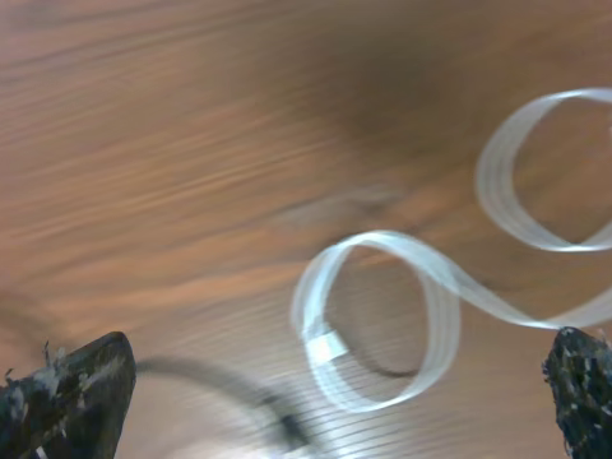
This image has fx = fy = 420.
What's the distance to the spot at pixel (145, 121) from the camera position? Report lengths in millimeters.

307 millimeters.

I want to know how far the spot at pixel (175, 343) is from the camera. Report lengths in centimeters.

29.0 centimeters.

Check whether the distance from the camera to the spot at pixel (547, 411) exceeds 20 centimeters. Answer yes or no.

Yes.

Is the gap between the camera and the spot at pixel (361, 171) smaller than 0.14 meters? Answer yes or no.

No.

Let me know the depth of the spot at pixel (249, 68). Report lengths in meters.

0.299 meters.

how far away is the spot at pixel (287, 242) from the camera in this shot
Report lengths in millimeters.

284 millimeters.

